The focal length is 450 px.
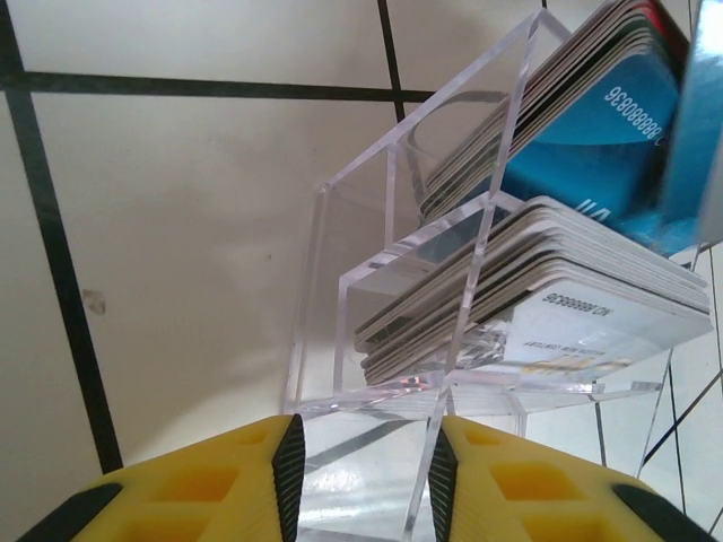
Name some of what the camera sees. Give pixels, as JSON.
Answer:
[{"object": "clear tray", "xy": [322, 282]}]

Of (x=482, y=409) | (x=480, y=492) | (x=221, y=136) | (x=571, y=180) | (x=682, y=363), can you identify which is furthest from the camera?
(x=682, y=363)

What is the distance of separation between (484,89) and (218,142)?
0.360ft

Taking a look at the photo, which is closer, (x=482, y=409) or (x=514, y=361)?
(x=514, y=361)

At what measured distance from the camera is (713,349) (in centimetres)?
33.3

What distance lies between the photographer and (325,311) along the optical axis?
12.5 cm

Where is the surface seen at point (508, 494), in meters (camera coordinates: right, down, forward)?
(0.023, 0.034, 0.069)

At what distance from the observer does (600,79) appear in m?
0.074

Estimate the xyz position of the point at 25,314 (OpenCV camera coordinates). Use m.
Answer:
(-0.064, 0.008, 0.084)

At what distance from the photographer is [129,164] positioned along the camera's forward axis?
0.095 metres

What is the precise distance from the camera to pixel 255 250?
11.3 centimetres

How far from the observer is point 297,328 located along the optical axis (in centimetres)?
12.0

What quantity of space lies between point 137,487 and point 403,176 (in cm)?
11.1

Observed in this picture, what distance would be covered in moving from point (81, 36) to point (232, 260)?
0.181 feet

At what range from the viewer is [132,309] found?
95 millimetres

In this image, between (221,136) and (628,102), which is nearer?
(628,102)

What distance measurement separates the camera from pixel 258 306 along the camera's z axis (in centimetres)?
11.3

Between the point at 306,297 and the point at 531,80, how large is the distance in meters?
0.074
